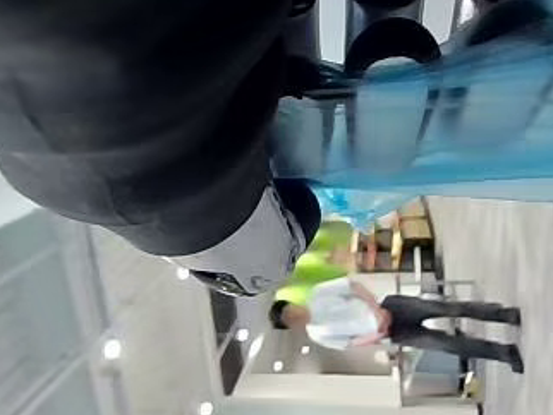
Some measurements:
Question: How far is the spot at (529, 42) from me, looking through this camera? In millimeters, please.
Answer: 76 mm.

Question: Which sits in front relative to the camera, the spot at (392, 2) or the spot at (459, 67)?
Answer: The spot at (459, 67).

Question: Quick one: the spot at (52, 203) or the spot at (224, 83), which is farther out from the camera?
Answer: The spot at (52, 203).

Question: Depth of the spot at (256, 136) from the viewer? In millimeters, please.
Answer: 96 mm.

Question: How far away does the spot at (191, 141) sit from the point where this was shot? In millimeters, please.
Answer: 83 mm.

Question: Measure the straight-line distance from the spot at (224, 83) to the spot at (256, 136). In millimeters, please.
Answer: 20 mm.

